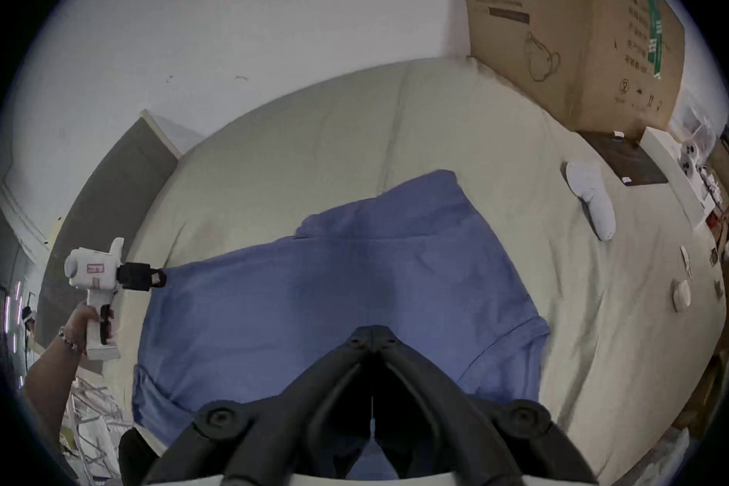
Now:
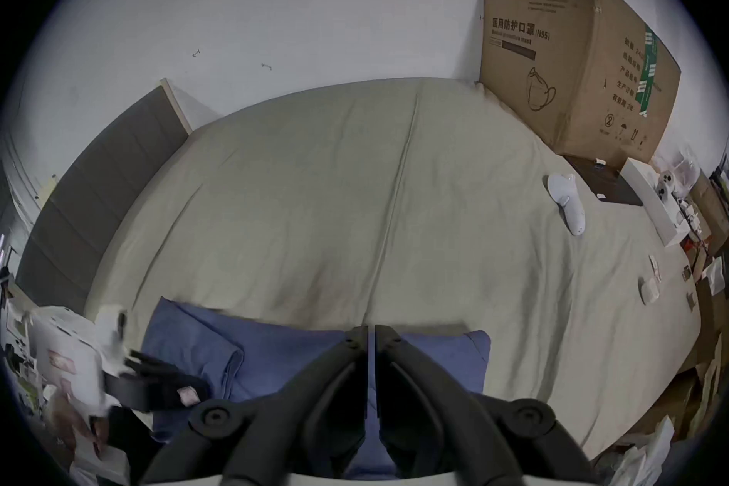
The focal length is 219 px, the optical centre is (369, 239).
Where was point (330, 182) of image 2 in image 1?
[306, 205]
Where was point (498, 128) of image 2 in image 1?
[500, 107]
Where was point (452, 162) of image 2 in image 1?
[448, 160]
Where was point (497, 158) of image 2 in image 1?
[503, 147]
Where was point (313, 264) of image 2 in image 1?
[291, 312]
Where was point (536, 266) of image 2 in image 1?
[558, 290]
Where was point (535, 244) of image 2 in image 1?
[556, 260]
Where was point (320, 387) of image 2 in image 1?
on the gripper
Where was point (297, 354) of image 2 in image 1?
hidden
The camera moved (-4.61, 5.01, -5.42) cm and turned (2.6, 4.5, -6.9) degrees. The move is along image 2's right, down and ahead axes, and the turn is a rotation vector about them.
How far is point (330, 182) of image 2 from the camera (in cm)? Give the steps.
Match in image 1: (306, 205)
Lens distortion: small
Corrected for the turn = (306, 205) rotated by (-2.6, -4.5, 6.9) degrees = (292, 206)
Parallax in x = 292 − 330 = -38 px
Pixels from centre = 292 − 369 = -77 px
Depth = (focal length × move right − pixels from centre × move ahead) / parallax = (219 × (-4.61) − (-77) × (-5.42)) / (-38) = (-1009.59 − 417.34) / (-38) = -1426.93 / (-38) = 37.6 cm
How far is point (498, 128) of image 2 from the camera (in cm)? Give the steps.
Match in image 1: (500, 107)
Lens distortion: too large to triangulate
Depth by eye ≈ 45.2 cm
